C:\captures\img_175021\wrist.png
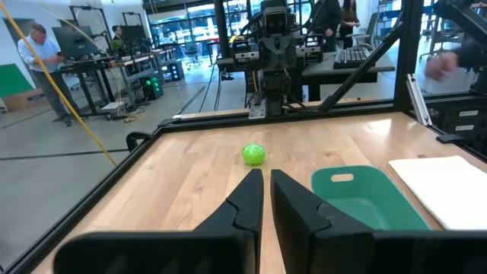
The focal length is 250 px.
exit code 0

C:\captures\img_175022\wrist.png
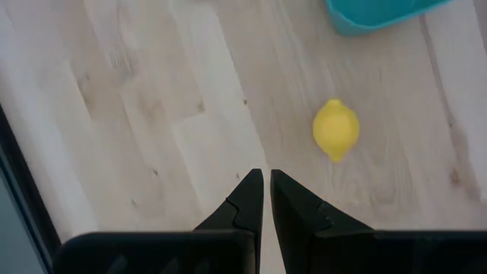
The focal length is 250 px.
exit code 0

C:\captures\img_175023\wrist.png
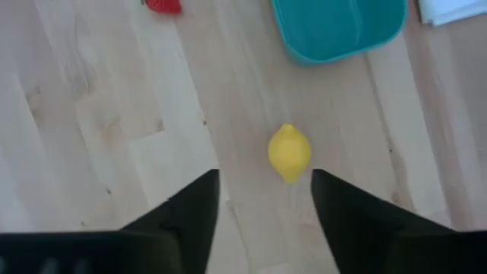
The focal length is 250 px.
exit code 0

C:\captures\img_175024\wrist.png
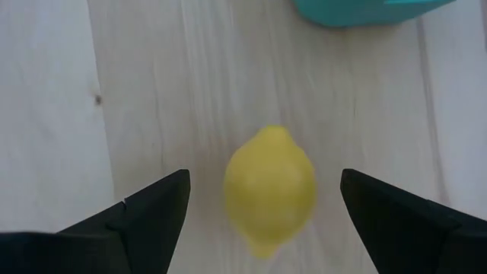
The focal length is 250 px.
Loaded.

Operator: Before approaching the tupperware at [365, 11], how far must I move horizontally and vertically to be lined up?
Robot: right: 4.7 cm, up: 7.3 cm
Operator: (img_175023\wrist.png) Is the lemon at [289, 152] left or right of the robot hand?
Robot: right
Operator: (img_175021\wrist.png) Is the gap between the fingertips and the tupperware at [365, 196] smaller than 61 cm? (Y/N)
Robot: Y
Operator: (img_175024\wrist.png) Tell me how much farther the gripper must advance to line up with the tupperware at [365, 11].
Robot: 3.4 cm
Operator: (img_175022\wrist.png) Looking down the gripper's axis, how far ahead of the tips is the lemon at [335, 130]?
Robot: 11.6 cm
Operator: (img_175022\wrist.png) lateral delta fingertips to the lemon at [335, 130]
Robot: right: 7.2 cm
